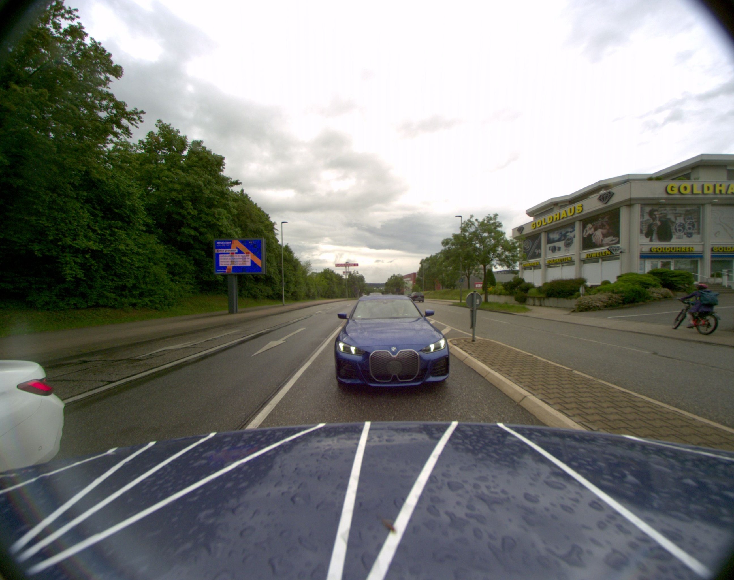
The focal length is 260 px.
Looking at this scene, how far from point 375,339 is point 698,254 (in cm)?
3473

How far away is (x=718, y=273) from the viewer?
20281 millimetres

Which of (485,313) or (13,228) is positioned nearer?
(13,228)

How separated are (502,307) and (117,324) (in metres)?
24.7

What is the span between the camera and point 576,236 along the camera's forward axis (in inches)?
1119

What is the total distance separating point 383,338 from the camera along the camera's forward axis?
13.5 ft

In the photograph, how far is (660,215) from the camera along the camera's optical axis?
74.2 feet

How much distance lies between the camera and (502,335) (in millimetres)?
9468

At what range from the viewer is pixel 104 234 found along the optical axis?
44.0ft

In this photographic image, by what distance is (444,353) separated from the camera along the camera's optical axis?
392 centimetres

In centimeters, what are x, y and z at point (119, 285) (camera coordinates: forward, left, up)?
(1553, 1501, 46)

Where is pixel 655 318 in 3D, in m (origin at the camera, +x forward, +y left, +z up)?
(12.62, -14.05, -1.23)

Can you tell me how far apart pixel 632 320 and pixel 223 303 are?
102ft

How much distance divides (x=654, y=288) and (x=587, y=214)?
11.5 metres

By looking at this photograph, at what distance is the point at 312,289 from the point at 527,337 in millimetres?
52667

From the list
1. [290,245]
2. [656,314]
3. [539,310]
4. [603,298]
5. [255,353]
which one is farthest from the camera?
[290,245]

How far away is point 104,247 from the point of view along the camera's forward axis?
41.8 feet

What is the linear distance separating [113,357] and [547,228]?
131ft

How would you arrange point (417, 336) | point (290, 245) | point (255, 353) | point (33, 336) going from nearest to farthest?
1. point (417, 336)
2. point (255, 353)
3. point (33, 336)
4. point (290, 245)

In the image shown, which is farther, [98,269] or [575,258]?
[575,258]

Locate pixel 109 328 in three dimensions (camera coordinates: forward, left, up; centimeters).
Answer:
(1223, 1228, -169)

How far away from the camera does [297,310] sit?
25.5 m

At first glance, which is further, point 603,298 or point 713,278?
point 713,278
